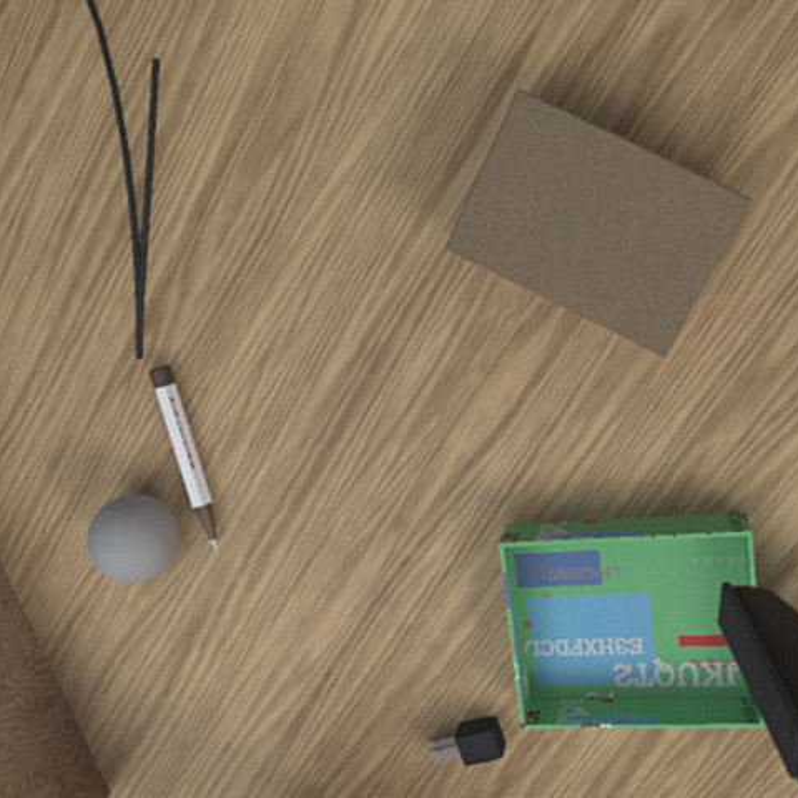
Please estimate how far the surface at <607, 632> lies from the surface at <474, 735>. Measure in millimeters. 75
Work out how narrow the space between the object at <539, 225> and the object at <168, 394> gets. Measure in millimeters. 142
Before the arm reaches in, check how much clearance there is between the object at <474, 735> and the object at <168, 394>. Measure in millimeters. 129
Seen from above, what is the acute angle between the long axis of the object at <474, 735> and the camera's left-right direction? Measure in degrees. 20
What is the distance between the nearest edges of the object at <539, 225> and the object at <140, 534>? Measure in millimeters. 177
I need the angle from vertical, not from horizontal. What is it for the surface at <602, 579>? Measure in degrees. 90
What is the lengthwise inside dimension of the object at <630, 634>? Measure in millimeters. 96
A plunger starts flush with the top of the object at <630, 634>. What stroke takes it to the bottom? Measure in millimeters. 21
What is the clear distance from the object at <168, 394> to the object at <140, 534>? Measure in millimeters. 9
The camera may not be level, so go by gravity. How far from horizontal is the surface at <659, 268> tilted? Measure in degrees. 0
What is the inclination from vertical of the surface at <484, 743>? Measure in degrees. 87
